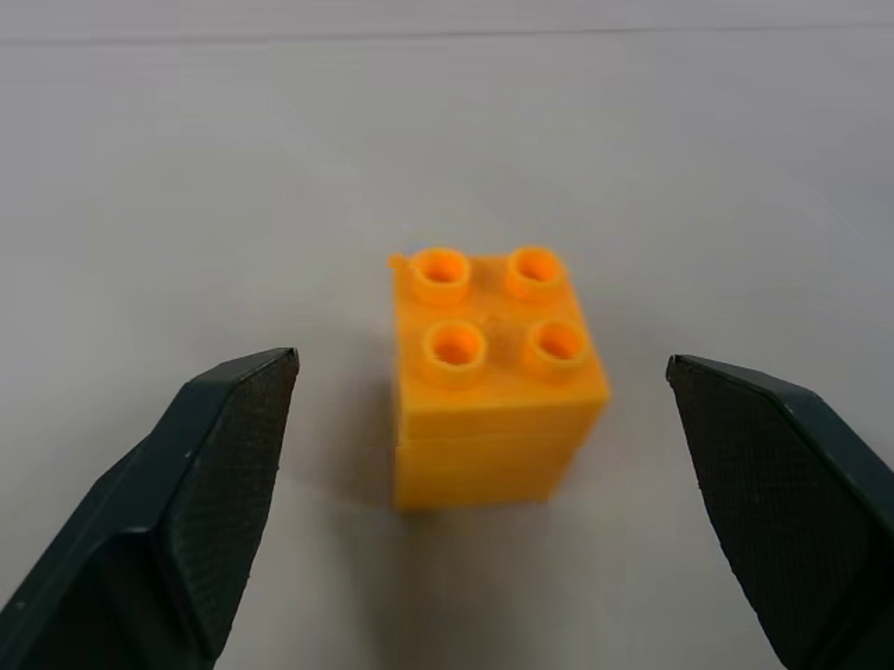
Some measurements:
* **depth reading for the cube at column 492, row 369 (cm):** 9.2
* **max dimension of the cube at column 492, row 369 (cm):** 4.9
* **true width of the cube at column 492, row 369 (cm):** 3.5
